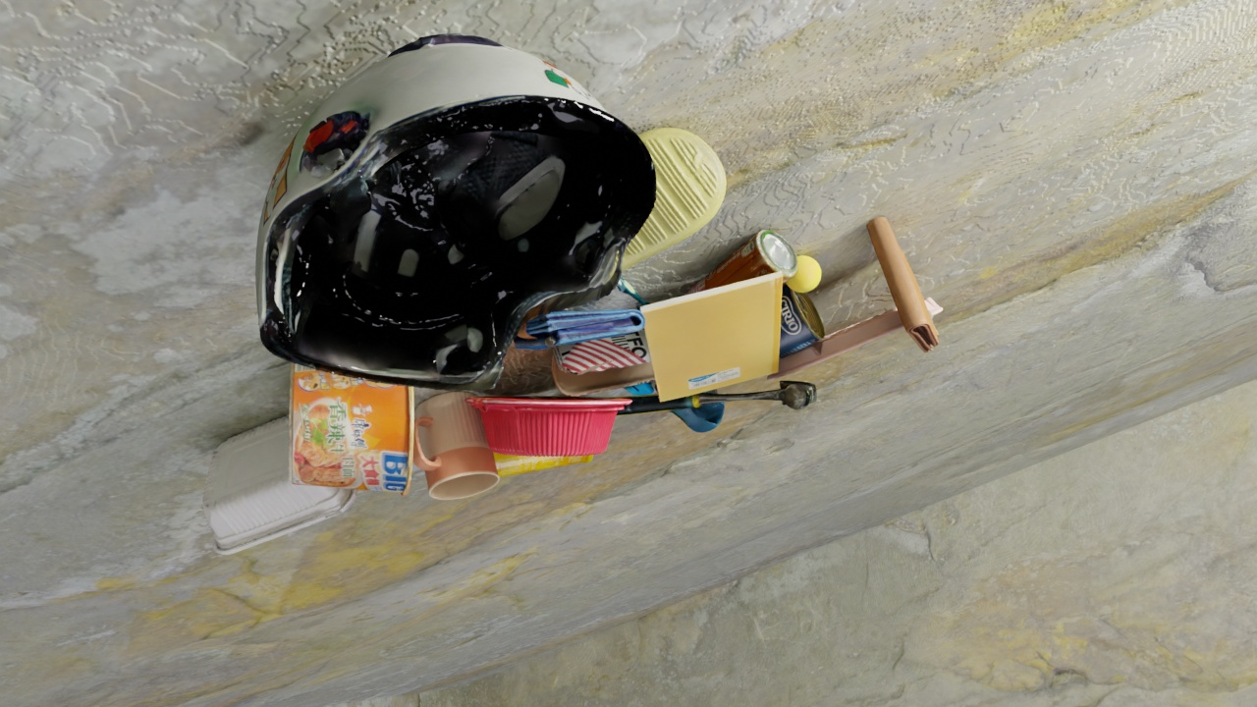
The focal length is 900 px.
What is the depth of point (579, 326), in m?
0.89
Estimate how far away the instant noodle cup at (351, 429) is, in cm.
89.0
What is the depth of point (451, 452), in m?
1.01
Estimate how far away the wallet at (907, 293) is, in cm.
98.0
